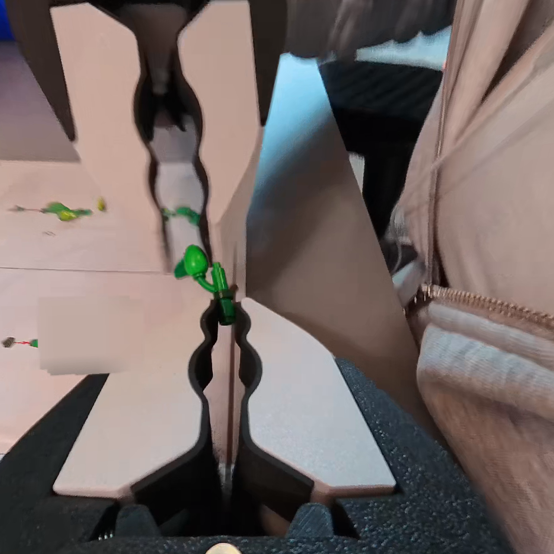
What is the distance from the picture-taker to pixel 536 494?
0.389 ft

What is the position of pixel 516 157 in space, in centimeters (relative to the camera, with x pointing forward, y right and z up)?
(15.6, 8.5, 4.2)

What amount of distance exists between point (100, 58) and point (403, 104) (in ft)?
1.12

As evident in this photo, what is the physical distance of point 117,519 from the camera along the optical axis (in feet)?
0.16

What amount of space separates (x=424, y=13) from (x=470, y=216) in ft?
0.61

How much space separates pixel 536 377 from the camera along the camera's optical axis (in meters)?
0.11

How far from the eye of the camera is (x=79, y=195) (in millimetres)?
221

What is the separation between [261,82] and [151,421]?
0.400ft

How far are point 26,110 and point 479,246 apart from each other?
327mm

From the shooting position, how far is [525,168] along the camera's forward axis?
0.496 ft

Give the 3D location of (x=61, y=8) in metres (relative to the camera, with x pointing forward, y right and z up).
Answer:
(0.117, -0.073, 0.085)

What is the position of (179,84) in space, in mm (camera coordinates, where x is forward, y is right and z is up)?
(137, -40, 70)

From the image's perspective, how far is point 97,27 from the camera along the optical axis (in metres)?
0.12

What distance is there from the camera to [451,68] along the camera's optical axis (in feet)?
0.65

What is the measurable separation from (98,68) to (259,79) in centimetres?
5.6

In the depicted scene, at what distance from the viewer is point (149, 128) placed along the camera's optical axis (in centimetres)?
15.0

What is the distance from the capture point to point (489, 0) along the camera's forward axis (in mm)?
179
